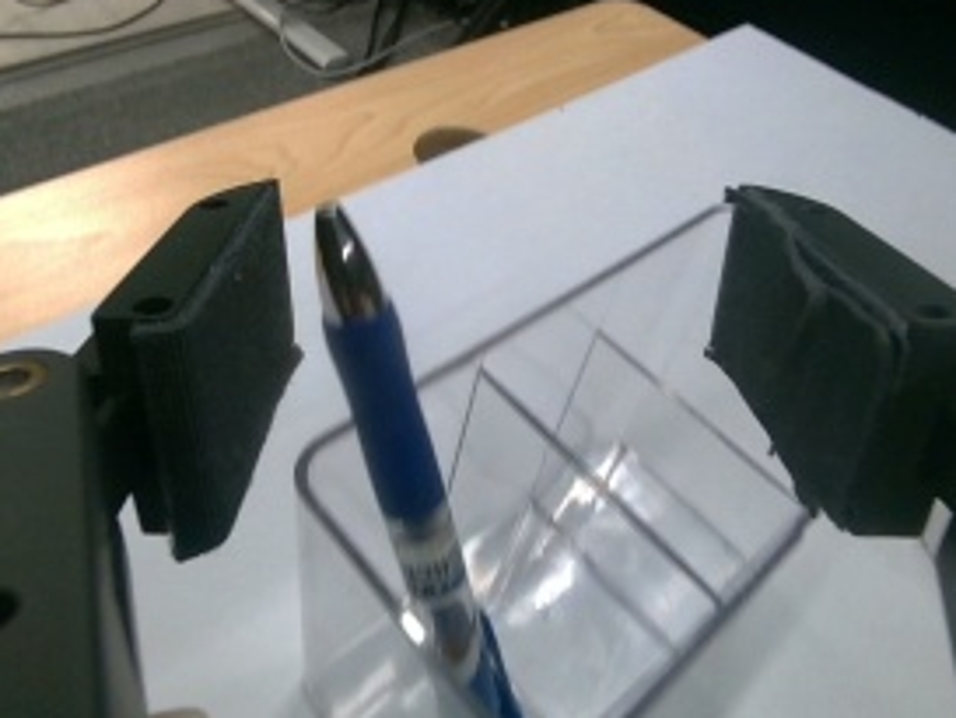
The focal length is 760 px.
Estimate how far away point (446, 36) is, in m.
1.737
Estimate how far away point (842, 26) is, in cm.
101.3
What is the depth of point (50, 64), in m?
1.489
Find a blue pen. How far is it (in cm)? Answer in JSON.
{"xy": [358, 320], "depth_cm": 10.9}
